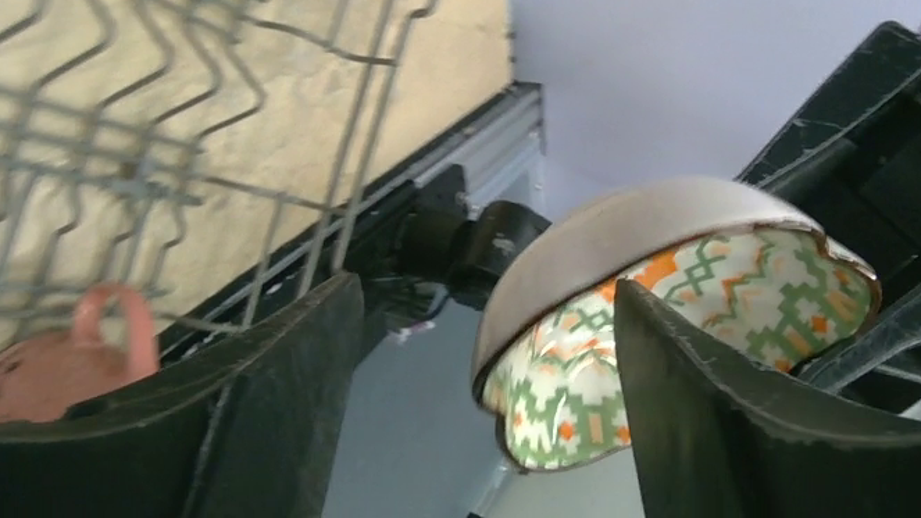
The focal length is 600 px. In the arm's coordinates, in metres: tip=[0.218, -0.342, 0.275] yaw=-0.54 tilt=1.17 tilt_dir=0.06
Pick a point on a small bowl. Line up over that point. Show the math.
Small bowl: at (698, 236)
Where the gripper would land: (486, 286)
Gap right in the picture ≈ 0.014 m
Gap up in the picture ≈ 0.017 m
Picture right, in the arm's axes = (cos(yaw), sin(yaw)) = (cos(-0.54), sin(-0.54)) = (0.858, -0.514)
Picture up, in the arm's axes = (-sin(yaw), cos(yaw)) = (0.514, 0.858)
Move = gap right · picture right + gap up · picture up = 0.014 · (0.858, -0.514) + 0.017 · (0.514, 0.858) = (0.021, 0.007) m
Target = tip + move = (0.218, -0.342) + (0.021, 0.007) = (0.239, -0.335) m
Length of the move = √(0.021² + 0.007²) = 0.022 m
Lined up before the move (within 0.02 m)? 0.022 ≥ 0.02, so no
